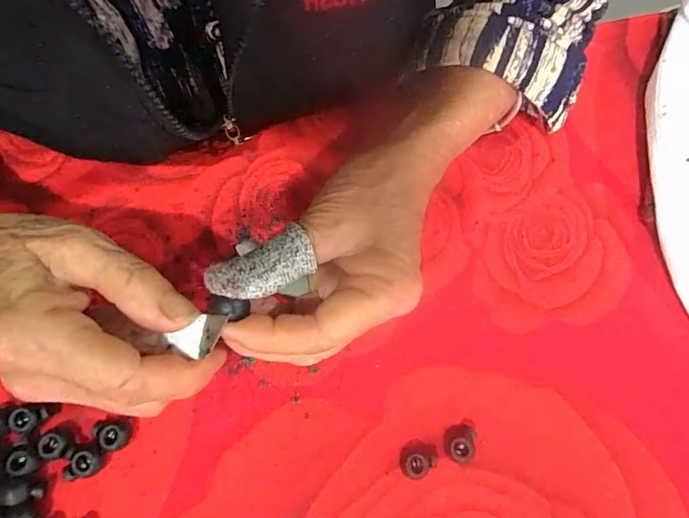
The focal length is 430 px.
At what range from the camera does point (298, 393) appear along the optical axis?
246 mm

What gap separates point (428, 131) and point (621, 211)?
0.15 metres

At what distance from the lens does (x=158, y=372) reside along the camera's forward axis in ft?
0.54

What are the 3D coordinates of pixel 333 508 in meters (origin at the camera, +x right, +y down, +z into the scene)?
(-0.006, 0.132, 0.228)

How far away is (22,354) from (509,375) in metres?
0.23

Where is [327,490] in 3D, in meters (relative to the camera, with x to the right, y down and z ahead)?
(-0.009, 0.123, 0.231)

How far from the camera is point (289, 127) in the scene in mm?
282

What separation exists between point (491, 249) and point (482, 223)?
17 millimetres

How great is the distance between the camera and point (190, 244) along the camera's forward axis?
0.854 feet

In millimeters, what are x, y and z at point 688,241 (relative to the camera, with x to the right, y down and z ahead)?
(201, -10, 253)

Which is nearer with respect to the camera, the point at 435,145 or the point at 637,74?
the point at 435,145

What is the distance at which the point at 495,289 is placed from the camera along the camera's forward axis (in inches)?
10.35

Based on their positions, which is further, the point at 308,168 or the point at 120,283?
the point at 308,168

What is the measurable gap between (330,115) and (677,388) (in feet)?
0.87

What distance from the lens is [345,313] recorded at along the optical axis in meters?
0.18

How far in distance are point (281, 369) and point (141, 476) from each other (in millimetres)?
89

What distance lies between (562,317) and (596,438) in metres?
0.07

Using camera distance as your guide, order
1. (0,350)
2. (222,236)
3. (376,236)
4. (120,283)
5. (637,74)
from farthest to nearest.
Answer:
(637,74) → (222,236) → (376,236) → (120,283) → (0,350)

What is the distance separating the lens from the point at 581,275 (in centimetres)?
26.5

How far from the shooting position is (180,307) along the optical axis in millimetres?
175

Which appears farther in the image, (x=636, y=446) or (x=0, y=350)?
(x=636, y=446)

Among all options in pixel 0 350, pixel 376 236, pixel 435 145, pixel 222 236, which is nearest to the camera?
pixel 0 350

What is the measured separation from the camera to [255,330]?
176mm
